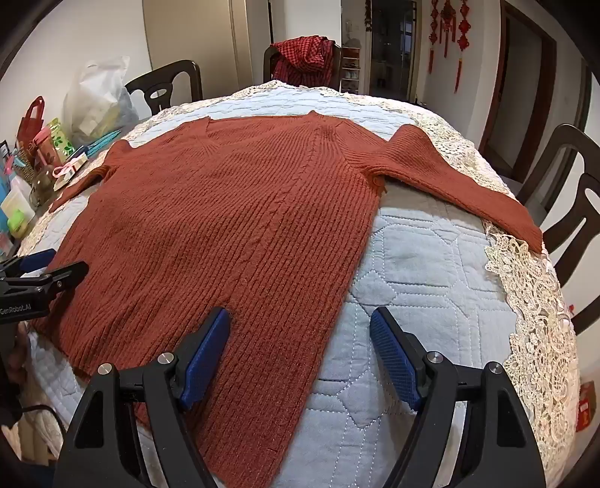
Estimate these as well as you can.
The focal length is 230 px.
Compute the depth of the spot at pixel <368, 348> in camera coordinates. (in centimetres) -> 10.4
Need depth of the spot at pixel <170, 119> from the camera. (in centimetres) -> 41.5
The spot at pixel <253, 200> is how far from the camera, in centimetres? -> 16.6
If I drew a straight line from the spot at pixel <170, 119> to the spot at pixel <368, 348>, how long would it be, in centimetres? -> 58.1
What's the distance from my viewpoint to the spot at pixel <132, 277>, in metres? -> 0.125
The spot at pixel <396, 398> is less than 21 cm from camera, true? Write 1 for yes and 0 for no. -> 1
